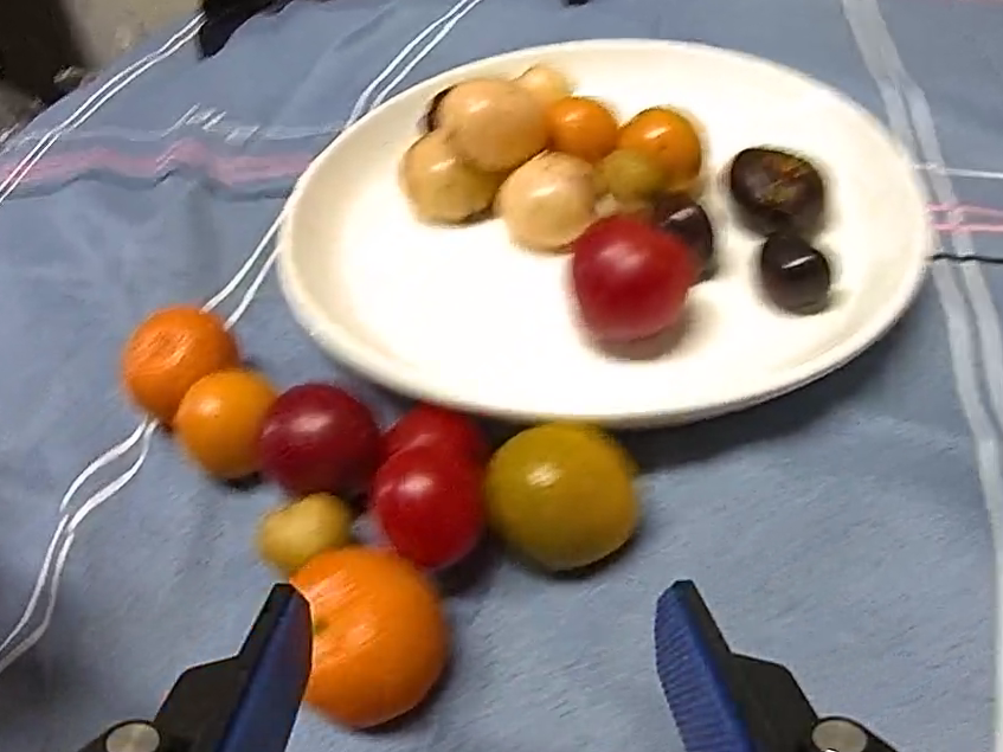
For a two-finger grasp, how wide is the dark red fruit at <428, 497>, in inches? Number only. 1.1
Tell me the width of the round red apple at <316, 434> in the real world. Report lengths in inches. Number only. 1.5
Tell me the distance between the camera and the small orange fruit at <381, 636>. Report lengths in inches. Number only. 6.4
